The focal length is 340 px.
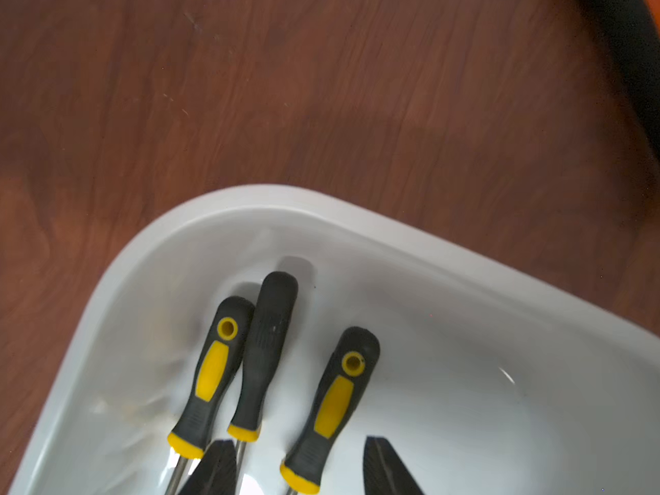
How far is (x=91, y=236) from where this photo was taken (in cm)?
14.8

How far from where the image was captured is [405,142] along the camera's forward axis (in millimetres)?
149

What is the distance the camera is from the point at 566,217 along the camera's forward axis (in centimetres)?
14.3

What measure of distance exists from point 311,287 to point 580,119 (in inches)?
4.87

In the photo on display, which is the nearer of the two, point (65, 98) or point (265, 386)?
point (265, 386)

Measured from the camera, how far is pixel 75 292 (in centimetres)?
14.5

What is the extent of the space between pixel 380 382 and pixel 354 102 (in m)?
0.11

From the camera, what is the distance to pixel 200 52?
0.510 feet

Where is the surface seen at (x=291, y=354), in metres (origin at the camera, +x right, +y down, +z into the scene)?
(-0.017, 0.041, 0.139)

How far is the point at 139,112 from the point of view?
6.04 inches

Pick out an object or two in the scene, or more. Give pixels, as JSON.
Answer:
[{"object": "storage box", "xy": [278, 197]}]

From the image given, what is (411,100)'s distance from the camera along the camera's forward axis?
0.493 ft

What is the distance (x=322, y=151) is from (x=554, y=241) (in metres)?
0.10

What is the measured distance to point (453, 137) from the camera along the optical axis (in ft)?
0.48

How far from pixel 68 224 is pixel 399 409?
0.534 ft

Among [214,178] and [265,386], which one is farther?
[214,178]

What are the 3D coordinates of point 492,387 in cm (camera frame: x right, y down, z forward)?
(6.3, 5.1, 13.7)
